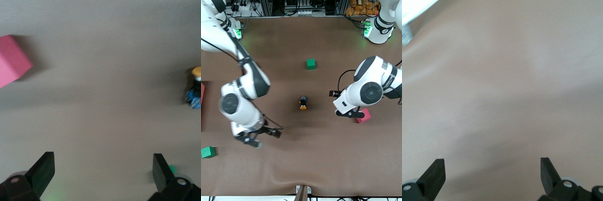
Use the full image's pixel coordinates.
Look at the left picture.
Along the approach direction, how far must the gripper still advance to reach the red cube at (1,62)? The red cube at (1,62): 74 millimetres.
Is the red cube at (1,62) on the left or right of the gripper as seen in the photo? Hmm, left.
